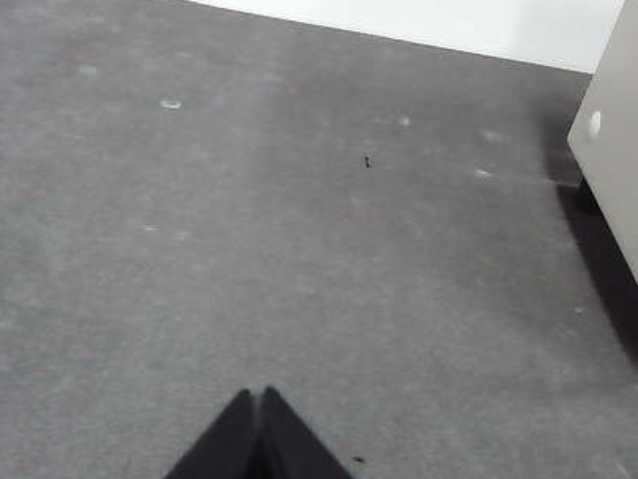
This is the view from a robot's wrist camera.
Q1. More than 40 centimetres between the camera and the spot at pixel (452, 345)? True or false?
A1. False.

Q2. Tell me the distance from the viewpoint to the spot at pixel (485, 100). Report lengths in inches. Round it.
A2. 24 inches.

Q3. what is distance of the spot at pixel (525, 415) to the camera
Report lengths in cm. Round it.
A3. 30 centimetres.

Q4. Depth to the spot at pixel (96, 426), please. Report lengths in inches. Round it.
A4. 10 inches.

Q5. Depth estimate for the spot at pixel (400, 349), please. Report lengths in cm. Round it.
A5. 32 centimetres.

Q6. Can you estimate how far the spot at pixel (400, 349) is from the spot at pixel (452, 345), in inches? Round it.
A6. 1 inch.

